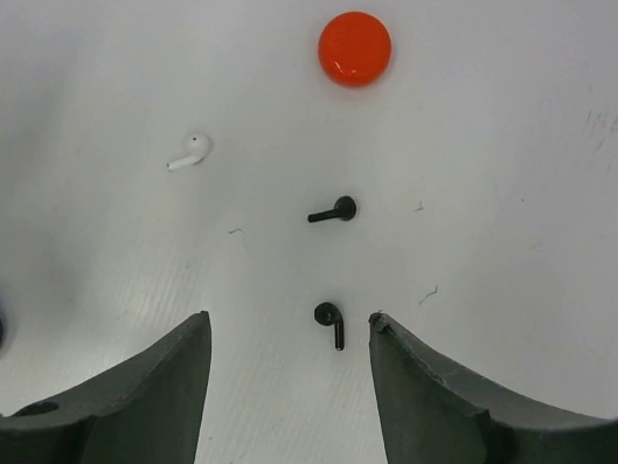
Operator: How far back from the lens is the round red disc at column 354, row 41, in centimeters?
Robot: 30
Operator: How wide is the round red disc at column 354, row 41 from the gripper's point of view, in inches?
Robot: 2
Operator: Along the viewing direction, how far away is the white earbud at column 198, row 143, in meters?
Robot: 0.31
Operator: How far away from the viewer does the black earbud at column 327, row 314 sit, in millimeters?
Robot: 295
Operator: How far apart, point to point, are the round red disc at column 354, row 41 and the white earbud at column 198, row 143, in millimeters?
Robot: 124
